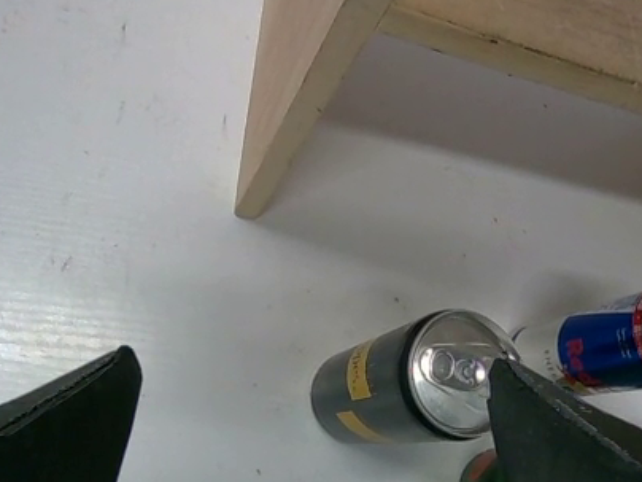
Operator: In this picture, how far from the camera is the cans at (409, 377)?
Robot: 25.1cm.
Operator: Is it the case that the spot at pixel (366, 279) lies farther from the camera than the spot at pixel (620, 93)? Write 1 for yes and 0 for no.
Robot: 1
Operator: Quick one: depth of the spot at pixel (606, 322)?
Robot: 33.5cm.
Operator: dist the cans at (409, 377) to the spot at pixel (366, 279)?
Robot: 16.5cm.
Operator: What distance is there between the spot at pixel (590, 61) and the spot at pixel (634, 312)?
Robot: 15.0cm.
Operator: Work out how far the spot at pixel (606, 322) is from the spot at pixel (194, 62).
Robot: 30.2cm.
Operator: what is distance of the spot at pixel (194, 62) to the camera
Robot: 42.2cm.
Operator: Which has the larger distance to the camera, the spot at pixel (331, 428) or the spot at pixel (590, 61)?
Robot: The spot at pixel (331, 428).
